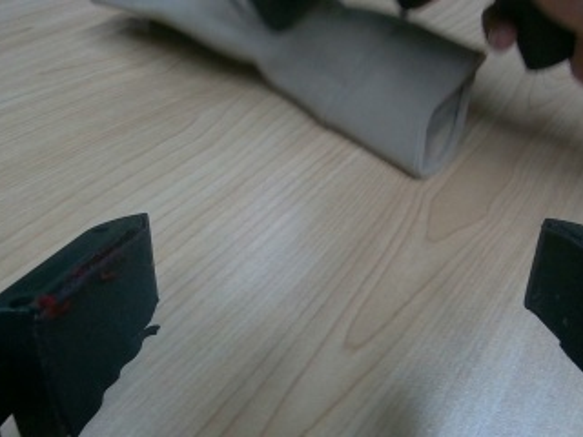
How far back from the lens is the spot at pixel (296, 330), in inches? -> 5.3
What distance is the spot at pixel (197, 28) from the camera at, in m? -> 0.226
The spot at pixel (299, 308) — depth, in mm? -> 139
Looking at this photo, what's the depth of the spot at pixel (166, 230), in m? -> 0.159
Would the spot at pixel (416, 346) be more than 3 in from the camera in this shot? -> yes
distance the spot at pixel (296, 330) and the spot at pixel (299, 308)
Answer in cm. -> 0.8
